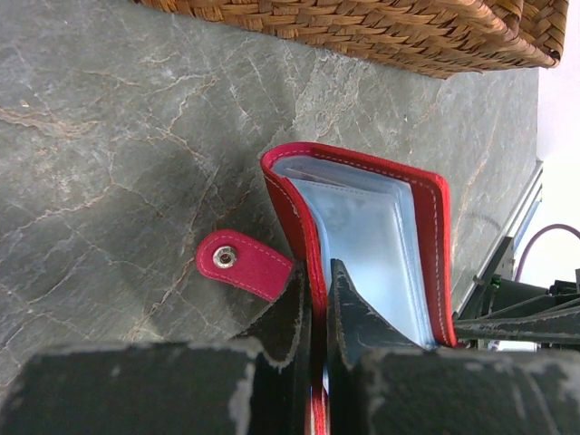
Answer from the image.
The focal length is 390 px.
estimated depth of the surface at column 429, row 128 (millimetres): 284
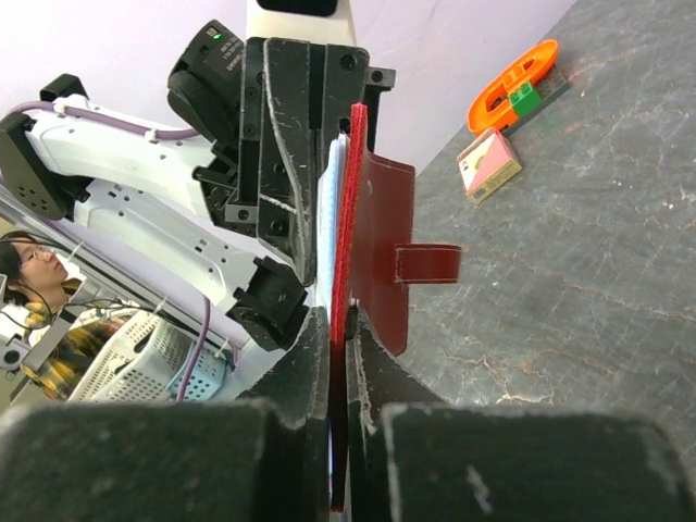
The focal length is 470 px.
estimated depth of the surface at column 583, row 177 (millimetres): 431
